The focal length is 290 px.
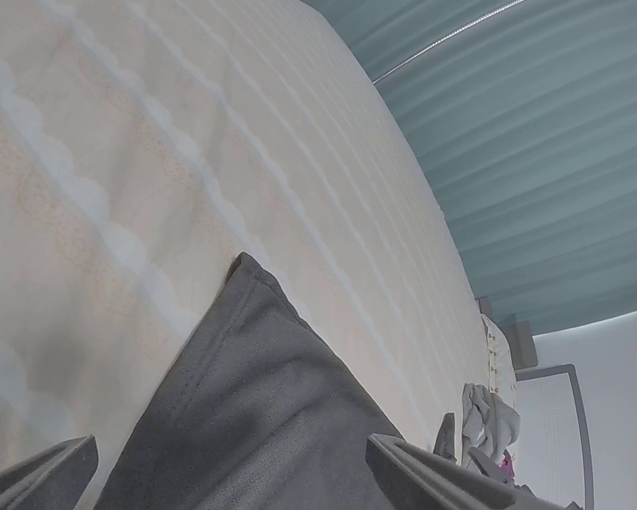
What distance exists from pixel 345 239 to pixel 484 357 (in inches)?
43.96

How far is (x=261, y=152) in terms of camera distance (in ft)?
0.799

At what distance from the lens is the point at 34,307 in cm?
7.6

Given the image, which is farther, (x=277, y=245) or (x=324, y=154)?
(x=324, y=154)

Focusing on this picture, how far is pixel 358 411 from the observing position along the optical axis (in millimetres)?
227

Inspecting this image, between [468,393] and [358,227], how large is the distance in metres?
0.541

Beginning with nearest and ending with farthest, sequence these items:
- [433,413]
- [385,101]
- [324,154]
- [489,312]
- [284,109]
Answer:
[284,109] < [324,154] < [433,413] < [385,101] < [489,312]

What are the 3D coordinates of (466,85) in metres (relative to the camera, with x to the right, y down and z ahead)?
(0.701, -0.767, 1.252)

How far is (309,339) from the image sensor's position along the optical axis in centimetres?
19.2

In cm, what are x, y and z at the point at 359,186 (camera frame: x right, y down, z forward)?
(5.8, -9.5, 41.8)

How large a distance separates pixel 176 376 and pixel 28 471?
0.079 meters

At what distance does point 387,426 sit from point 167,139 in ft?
1.005

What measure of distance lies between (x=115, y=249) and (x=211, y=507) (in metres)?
0.132

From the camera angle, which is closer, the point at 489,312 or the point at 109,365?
the point at 109,365

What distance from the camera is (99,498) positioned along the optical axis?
2.56 inches

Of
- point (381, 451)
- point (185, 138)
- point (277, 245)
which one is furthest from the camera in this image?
point (277, 245)

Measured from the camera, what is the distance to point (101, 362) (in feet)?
0.301

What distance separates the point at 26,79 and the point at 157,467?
207 millimetres

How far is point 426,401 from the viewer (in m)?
0.399

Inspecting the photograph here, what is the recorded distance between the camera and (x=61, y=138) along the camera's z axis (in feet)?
0.344

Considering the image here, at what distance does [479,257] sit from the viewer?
1655 millimetres

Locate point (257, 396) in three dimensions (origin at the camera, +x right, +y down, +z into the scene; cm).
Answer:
(-3.0, 7.7, 14.5)

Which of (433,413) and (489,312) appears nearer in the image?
(433,413)
